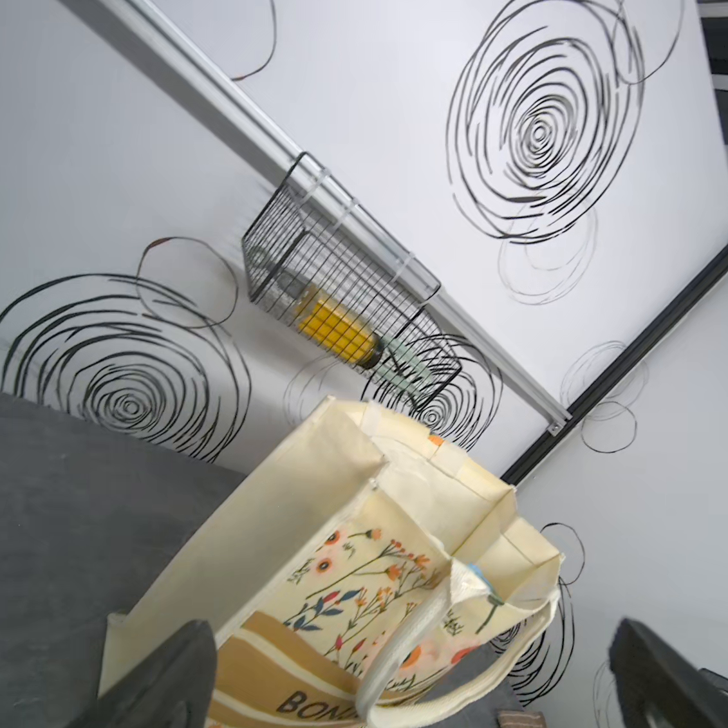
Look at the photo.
The forward distance from the fingertips along the gripper's pointing direction to the cream flowered canvas bag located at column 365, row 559 is 0.16 metres.
Centering the tool tip on the cream flowered canvas bag calls for a sideways translation of 0.03 metres to the left.
